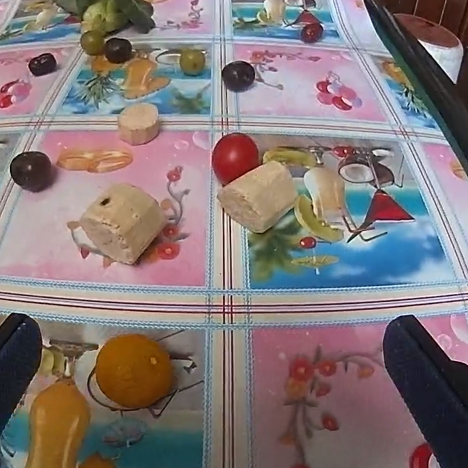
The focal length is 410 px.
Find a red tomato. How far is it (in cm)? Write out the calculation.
Pixel: (234, 155)
Edge pixels: (212, 168), (255, 143)
Size in the image = √((255 - 212)² + (168 - 143)²) = 50 px
Actual size ≈ 3.0 cm
Depth = focal length · actual size / size in the image = 410 · 3.0 / 50 = 24.6 cm
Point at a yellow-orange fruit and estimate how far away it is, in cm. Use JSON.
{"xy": [135, 371], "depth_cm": 15.5}
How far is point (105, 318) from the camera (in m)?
0.19
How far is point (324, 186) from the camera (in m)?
0.26
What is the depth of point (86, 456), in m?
0.14
